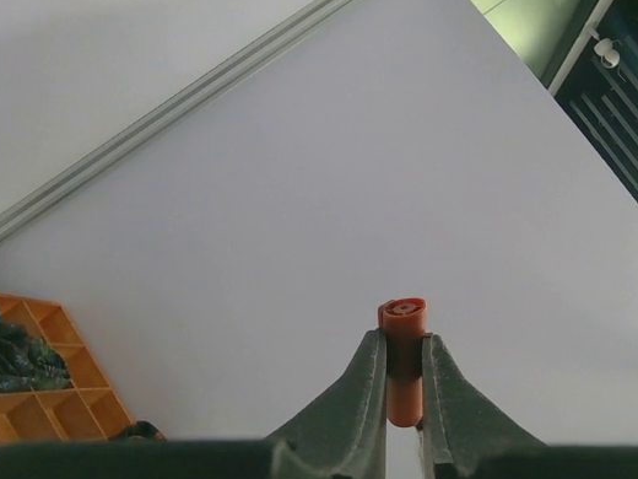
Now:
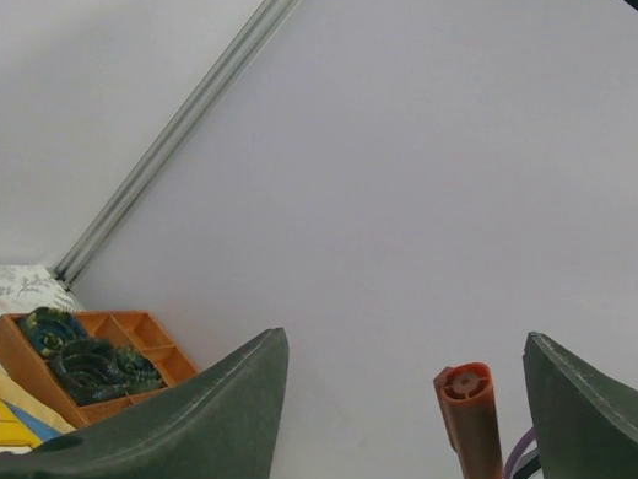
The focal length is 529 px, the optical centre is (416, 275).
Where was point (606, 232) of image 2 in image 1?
[530, 314]
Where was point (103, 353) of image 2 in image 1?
[16, 340]
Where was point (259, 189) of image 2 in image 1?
[214, 208]
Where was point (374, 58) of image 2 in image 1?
[355, 115]
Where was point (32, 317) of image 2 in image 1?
out of view
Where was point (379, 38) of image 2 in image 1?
[363, 99]
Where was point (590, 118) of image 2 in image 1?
[533, 214]
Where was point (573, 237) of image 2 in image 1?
[502, 313]
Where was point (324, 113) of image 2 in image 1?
[296, 152]
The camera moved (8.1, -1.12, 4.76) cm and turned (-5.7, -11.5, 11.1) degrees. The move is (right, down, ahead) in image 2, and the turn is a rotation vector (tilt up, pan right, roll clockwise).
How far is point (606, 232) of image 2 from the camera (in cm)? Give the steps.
Match in image 1: (530, 314)
Lens distortion: small
Corrected for the turn = (530, 314) rotated by (5.7, 11.5, -11.1) degrees = (648, 227)
Shift in x = 648 - 606 = 42 px
Pixels from centre = 648 - 416 = 232 px
Depth = (focal length * move right - pixels from centre * move ahead) / shift = (529 * 8.1 - 232 * 4.76) / 42 = (4284.9 - 1104.32) / 42 = 3180.58 / 42 = 75.7 cm
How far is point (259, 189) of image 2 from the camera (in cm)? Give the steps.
Match in image 1: (214, 208)
Lens distortion: small
Corrected for the turn = (214, 208) rotated by (5.7, 11.5, -11.1) degrees = (313, 188)
Shift in x = 313 - 259 = 54 px
Pixels from centre = 313 - 416 = -103 px
Depth = (focal length * move right - pixels from centre * move ahead) / shift = (529 * 8.1 - (-103) * 4.76) / 54 = (4284.9 - (-490.28)) / 54 = 4775.18 / 54 = 88.4 cm
